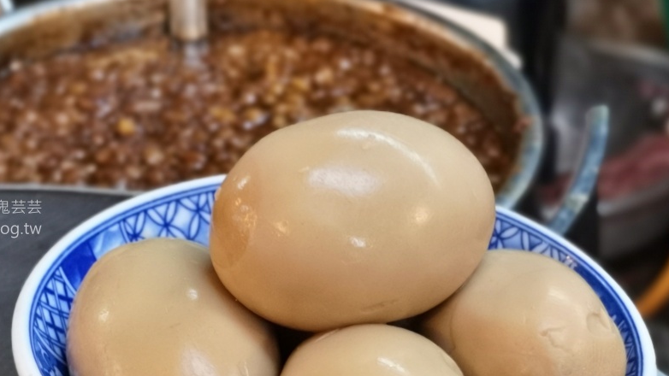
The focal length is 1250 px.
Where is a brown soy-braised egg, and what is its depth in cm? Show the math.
Pixel: (351, 221)
Edges: (210, 247), (492, 193)
Span in the image = sqrt((492 - 210)**2 + (247 - 193)**2) = 287 px
Actual span ~ 6.1 cm
Depth = focal length * actual span / span in the image = 1250 * 6.1 / 287 = 26.6 cm
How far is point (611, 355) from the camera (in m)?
0.267
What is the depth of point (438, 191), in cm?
26.7
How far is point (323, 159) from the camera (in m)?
0.266
